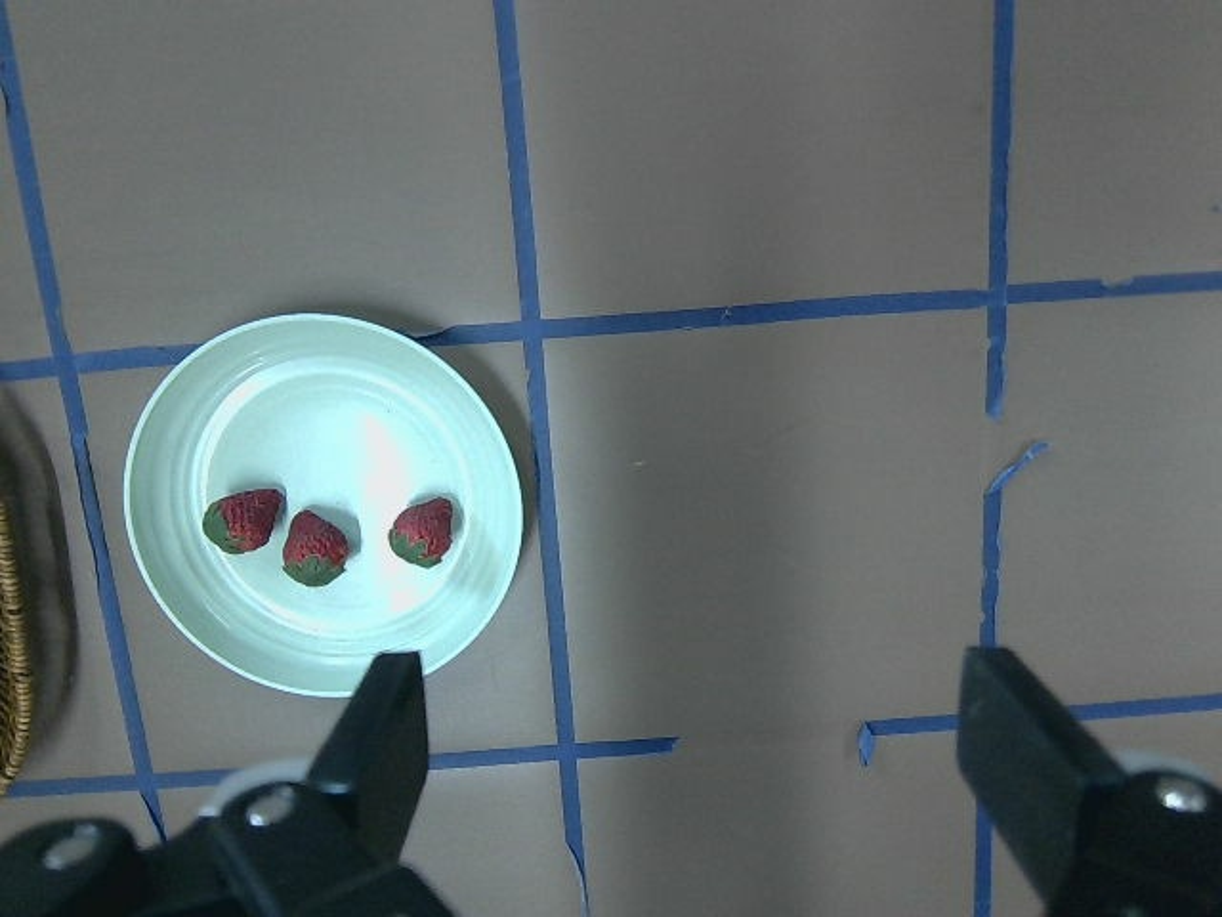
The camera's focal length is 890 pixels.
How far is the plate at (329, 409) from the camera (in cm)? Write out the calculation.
Physical span ≈ 19.4 cm
Edge pixels: (134, 552), (509, 452)
Span in the image = sqrt((509 - 134)^2 + (552 - 452)^2) = 388 px
Depth = focal length * physical span / span in the image = 890 * 19.4 / 388 = 44.5 cm
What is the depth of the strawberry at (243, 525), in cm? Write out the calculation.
Physical span ≈ 3.0 cm
Edge pixels: (243, 491), (243, 553)
Span in the image = 553 - 491 = 62 px
Depth = focal length * physical span / span in the image = 890 * 3.0 / 62 = 43.1 cm
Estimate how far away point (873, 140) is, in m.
0.435
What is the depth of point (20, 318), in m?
0.445
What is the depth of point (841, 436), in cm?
46.4
